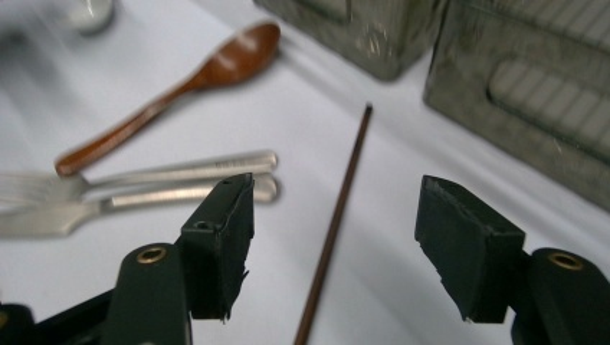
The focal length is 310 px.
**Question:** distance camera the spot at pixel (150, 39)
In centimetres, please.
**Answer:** 26.8 centimetres

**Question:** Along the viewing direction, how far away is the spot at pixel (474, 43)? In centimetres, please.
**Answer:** 14.2 centimetres

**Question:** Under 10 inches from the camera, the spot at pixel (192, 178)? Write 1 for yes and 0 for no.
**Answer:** 1

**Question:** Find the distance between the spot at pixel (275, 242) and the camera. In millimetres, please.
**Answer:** 175 millimetres

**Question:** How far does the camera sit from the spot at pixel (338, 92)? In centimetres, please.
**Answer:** 21.0 centimetres

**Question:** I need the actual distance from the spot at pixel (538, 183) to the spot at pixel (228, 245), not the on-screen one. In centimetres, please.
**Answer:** 16.9 centimetres

